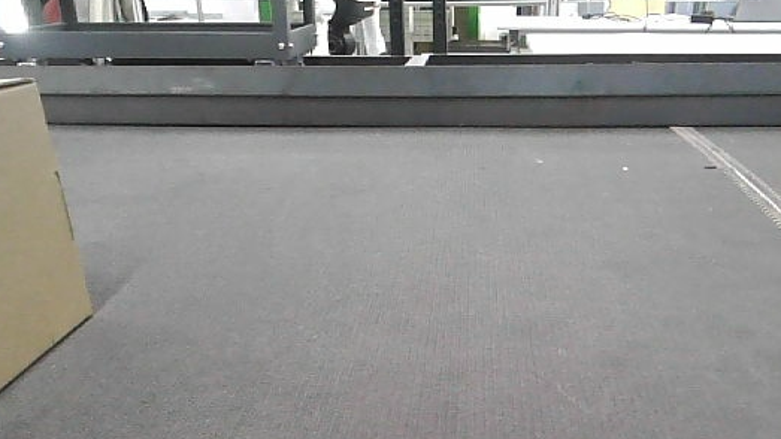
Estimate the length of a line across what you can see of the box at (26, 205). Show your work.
True span: about 16.6 cm
Edge pixels: (26, 81), (26, 368)
Apparent span = 368 - 81 = 287 px
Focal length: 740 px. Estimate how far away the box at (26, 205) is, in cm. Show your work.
Depth = focal length * true span / apparent span = 740 * 16.6 / 287 = 42.8 cm
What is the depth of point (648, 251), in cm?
57.2
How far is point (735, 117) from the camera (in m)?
0.935
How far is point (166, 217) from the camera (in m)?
0.656
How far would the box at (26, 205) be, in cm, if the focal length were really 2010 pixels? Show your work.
Depth = focal length * true span / apparent span = 2010 * 16.6 / 287 = 116.3 cm
